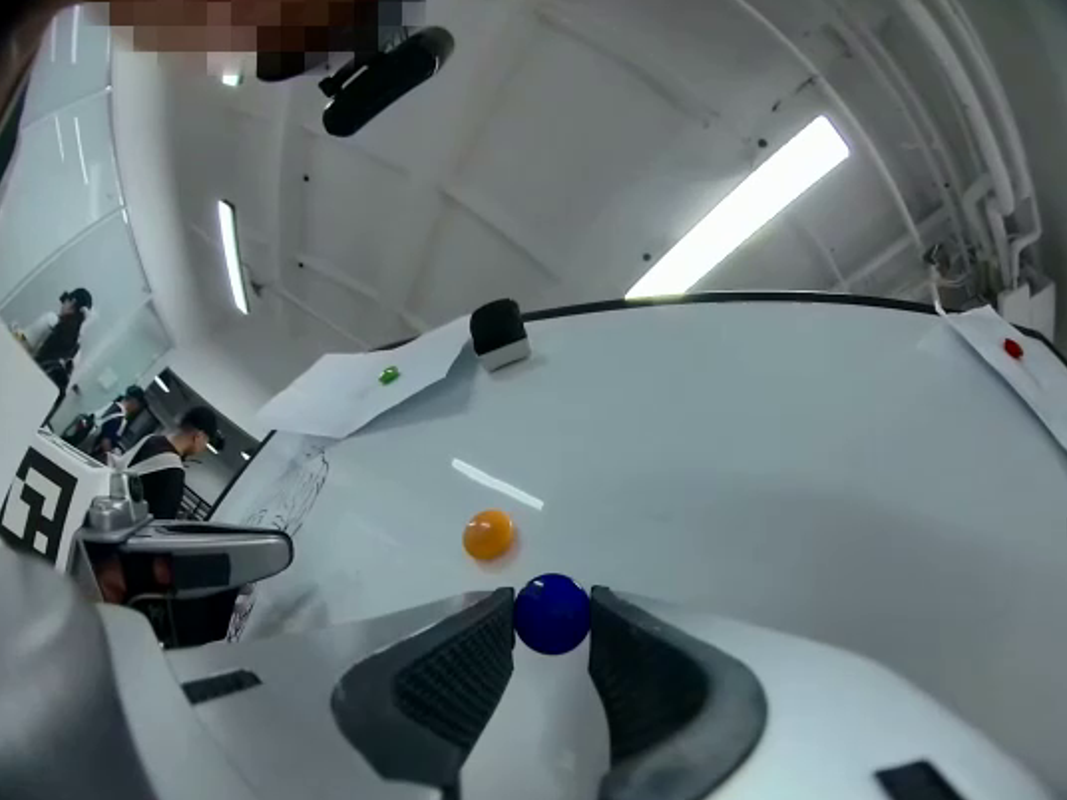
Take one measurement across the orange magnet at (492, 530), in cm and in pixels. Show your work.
Actual size ≈ 3.0 cm
Endpoints: (469, 554), (507, 516)
Size in pixels = sqrt((507 - 469)^2 + (554 - 516)^2) = 54 px
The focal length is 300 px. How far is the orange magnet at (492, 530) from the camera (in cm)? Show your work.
Depth = focal length * actual size / size in pixels = 300 * 3.0 / 54 = 16.7 cm
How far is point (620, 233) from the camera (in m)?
1.89
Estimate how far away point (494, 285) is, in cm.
249.1
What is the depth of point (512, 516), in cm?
17.1
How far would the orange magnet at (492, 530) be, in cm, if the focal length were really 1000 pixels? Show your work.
Depth = focal length * actual size / size in pixels = 1000 * 3.0 / 54 = 55.6 cm
